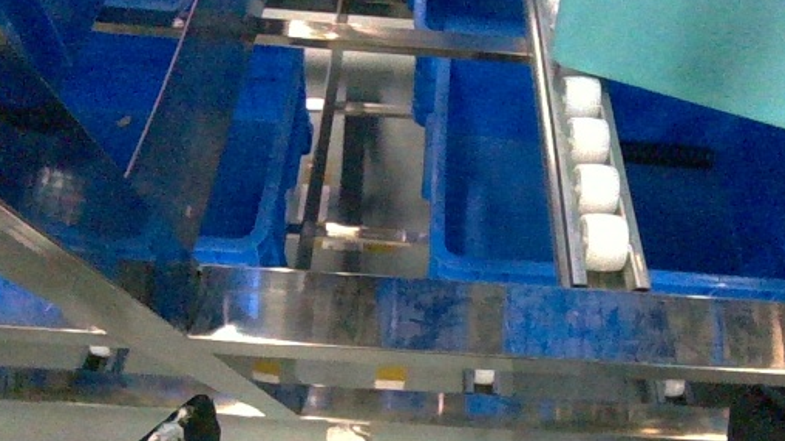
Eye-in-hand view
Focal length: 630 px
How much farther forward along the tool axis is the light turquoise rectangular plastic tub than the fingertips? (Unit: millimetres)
267 millimetres
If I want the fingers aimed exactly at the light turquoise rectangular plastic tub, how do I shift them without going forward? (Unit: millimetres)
right: 161 millimetres, then up: 27 millimetres
